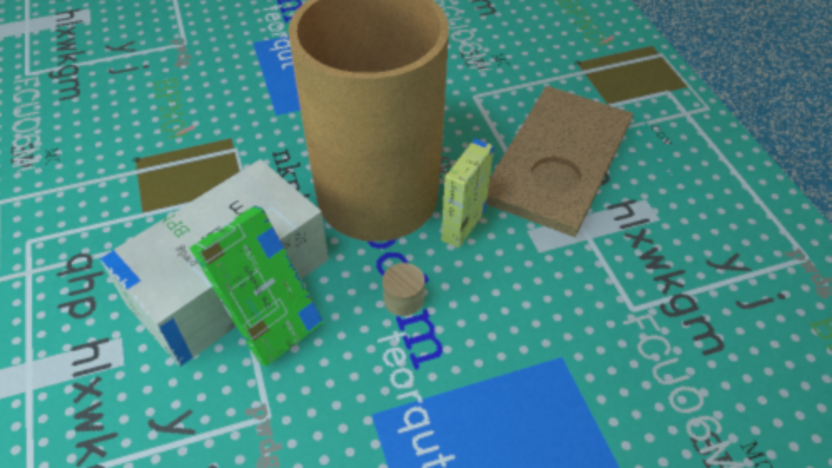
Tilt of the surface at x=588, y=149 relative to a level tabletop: 0°
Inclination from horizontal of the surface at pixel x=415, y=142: 89°
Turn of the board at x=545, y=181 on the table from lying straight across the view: 63°
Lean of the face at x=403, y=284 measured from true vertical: 90°
